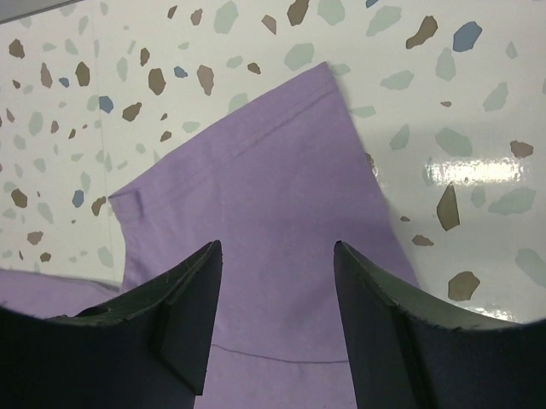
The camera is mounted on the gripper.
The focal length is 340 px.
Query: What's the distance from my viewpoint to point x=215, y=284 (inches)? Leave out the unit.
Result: 5.3
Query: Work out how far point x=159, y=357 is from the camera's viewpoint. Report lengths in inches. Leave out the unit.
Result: 2.9
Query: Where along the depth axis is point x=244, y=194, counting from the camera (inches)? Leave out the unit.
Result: 8.9
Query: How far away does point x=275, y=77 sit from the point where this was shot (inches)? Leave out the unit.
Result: 8.3
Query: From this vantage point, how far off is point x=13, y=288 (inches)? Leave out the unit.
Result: 12.3
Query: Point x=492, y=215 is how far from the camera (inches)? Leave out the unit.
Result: 7.1
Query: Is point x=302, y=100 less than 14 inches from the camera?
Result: Yes
